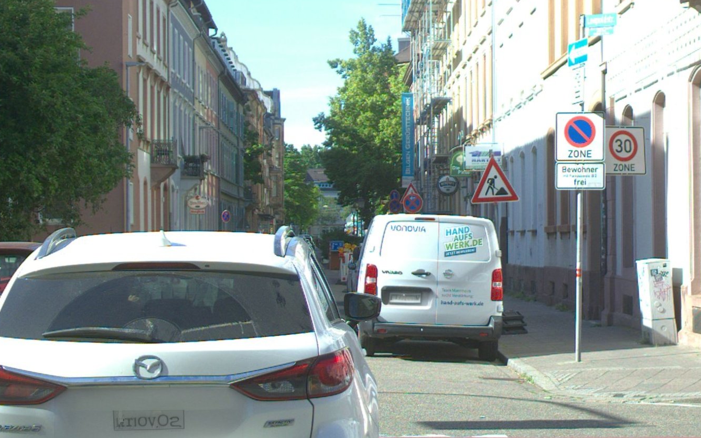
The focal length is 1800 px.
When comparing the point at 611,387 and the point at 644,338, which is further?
the point at 644,338

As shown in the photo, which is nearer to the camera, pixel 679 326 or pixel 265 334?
pixel 265 334

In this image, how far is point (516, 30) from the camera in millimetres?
49263

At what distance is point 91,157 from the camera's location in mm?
35065

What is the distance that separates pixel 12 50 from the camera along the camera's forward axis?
3311cm

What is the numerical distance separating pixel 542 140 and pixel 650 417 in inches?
1118

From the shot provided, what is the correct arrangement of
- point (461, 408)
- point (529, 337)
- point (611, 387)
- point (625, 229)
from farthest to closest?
point (625, 229), point (529, 337), point (611, 387), point (461, 408)

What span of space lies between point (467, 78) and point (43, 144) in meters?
39.0

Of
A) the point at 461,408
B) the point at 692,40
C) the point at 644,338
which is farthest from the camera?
the point at 644,338

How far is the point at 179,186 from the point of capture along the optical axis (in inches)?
2884

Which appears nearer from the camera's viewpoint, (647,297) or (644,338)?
(644,338)

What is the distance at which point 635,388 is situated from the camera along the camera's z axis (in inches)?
729

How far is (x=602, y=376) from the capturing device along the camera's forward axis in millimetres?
19653

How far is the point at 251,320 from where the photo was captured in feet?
23.5

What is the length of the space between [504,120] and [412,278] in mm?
29206

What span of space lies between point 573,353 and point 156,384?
664 inches

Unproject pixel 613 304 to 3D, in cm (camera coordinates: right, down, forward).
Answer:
(475, 155, 3239)

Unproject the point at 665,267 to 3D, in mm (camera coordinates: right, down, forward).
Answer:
(4164, 642, 23624)

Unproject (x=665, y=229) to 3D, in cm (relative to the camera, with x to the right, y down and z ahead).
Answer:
(460, 14, 2618)

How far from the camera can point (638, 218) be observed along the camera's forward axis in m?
28.6

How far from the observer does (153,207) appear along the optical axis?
204ft

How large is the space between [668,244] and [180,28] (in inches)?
2037

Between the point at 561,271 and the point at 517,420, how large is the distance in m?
24.6
